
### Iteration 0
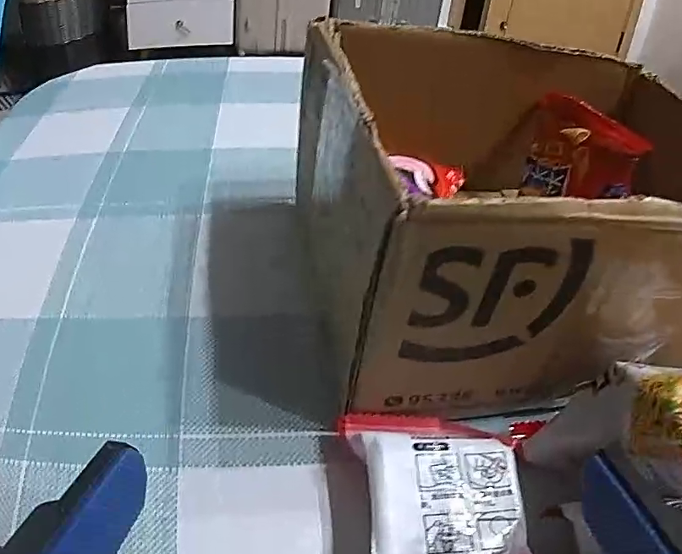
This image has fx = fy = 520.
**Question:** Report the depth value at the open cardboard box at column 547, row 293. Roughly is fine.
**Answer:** 18 centimeters


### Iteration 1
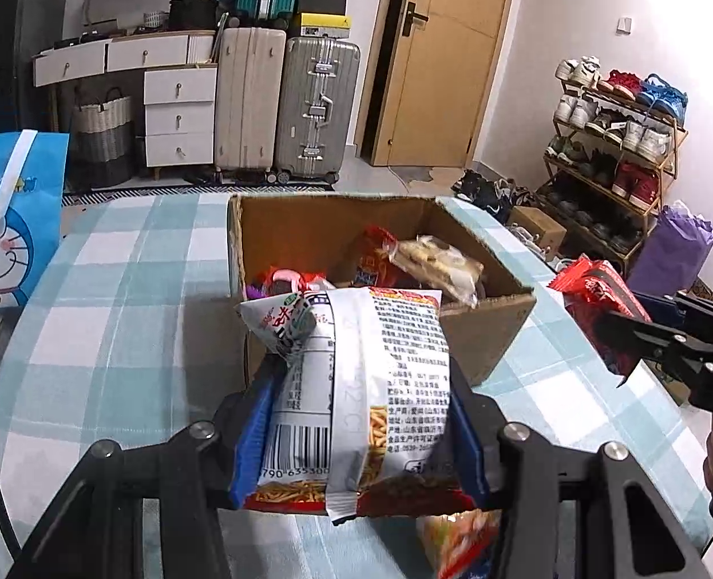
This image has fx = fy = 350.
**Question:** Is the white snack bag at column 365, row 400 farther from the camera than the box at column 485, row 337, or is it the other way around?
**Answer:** the box

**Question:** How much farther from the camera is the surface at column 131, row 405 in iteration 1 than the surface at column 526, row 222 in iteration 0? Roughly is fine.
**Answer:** 12 centimeters

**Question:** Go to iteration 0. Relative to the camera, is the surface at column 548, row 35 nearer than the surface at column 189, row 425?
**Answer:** no


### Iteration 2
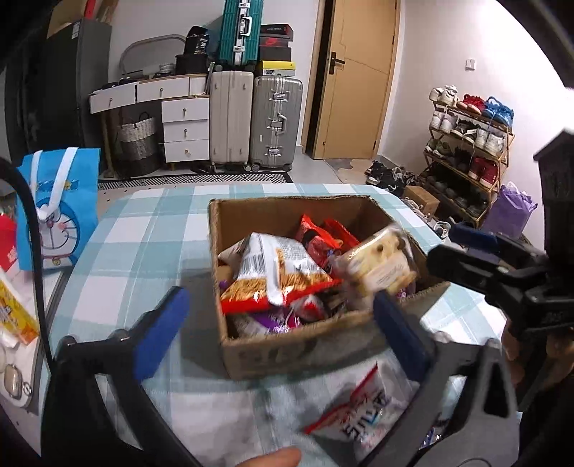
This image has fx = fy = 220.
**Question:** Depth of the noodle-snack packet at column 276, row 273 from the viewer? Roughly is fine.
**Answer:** 20 centimeters

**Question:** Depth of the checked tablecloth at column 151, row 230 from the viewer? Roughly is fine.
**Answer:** 41 centimeters

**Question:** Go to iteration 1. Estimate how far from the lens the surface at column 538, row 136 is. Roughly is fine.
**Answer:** 232 centimeters

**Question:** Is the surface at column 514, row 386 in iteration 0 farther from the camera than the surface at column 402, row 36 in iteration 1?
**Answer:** no

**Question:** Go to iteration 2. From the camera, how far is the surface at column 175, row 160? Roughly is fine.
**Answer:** 212 centimeters

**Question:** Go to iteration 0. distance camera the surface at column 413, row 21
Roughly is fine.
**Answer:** 195 centimeters

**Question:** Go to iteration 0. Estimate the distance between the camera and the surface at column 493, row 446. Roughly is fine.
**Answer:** 21 centimeters

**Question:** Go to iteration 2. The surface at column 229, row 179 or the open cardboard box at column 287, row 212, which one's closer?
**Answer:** the open cardboard box at column 287, row 212

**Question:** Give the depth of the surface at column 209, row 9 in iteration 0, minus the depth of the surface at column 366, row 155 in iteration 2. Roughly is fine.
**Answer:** -84 centimeters

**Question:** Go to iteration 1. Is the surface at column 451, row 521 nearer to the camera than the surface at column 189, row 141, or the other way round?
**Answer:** the surface at column 451, row 521

